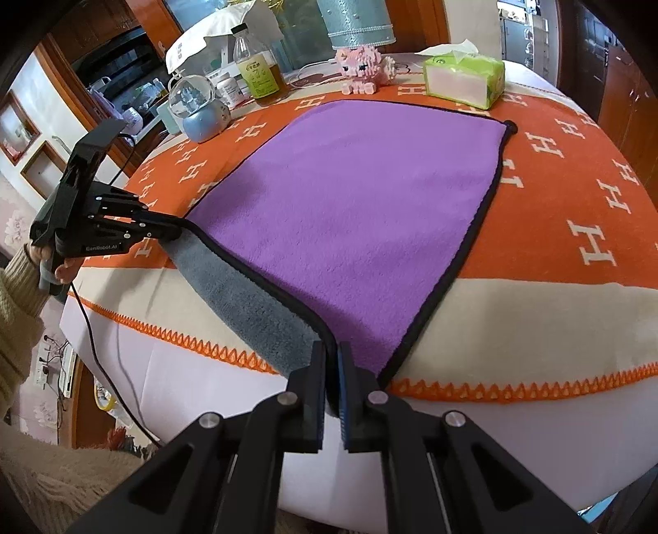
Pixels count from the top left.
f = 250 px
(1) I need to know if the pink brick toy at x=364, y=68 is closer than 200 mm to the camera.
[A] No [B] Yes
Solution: A
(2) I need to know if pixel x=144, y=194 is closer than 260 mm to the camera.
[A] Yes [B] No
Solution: B
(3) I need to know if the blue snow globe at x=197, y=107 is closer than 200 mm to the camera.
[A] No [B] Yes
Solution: A
